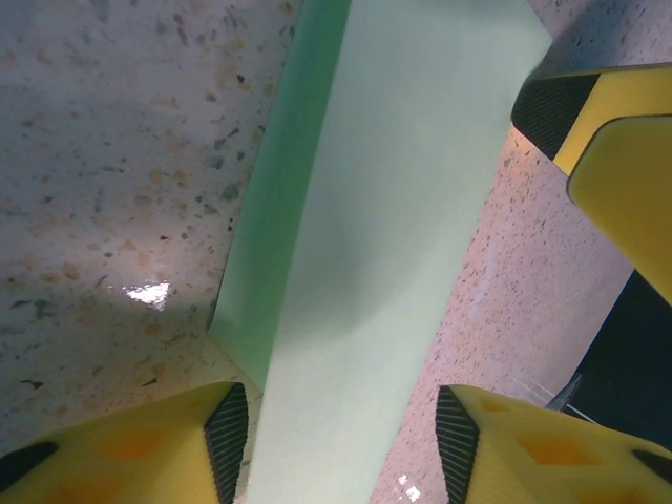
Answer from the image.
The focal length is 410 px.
[request] What lateral offset do the fingertips have to make up to be aligned with the thin pale mint-green paper sheet at column 402, row 156? In m, please.
[reply] Right by 0.015 metres.
[request] I want to know how far the thin pale mint-green paper sheet at column 402, row 156 is from the camera. In m, please.
[reply] 0.103 metres.
[request] Going by the picture from the wrist, should the gripper shift up or shift down to point at the thin pale mint-green paper sheet at column 402, row 156?
[reply] Up.
